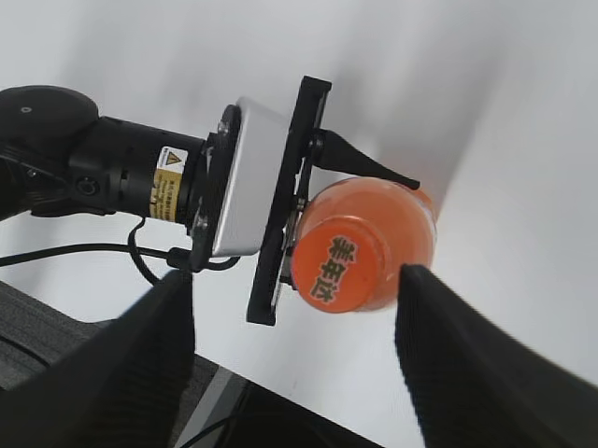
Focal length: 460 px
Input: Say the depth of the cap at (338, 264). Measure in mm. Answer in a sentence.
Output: Measured from the camera, the cap at (338, 264) is 144 millimetres away.
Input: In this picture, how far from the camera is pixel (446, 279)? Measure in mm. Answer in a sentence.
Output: The range from the camera to pixel (446, 279) is 363 millimetres.
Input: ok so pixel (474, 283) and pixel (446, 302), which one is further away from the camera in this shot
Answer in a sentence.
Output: Measured from the camera, the farther of pixel (474, 283) and pixel (446, 302) is pixel (474, 283).
